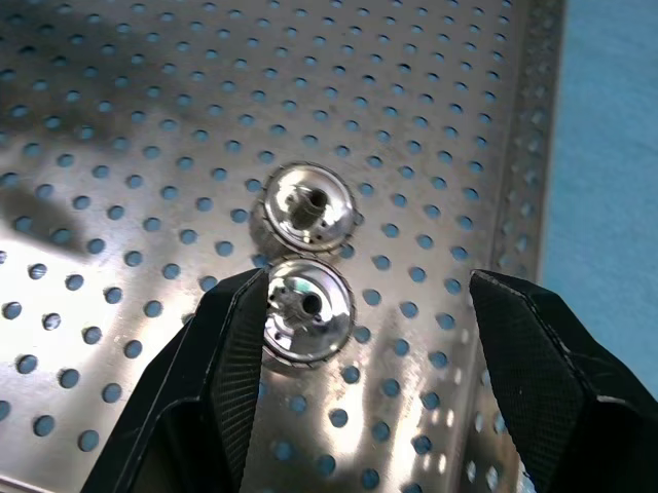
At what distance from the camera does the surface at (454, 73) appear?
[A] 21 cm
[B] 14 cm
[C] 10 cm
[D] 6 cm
[A] 21 cm
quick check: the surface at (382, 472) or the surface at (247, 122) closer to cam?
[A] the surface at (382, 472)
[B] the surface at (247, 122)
[A] the surface at (382, 472)
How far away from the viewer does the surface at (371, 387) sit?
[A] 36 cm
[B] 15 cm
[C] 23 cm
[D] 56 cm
[B] 15 cm
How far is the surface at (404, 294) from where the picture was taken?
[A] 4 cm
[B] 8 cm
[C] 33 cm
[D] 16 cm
[D] 16 cm
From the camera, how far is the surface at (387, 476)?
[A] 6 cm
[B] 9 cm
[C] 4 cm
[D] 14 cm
[D] 14 cm
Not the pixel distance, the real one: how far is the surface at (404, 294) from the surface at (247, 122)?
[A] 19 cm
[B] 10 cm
[B] 10 cm
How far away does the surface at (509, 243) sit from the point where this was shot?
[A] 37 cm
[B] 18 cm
[B] 18 cm
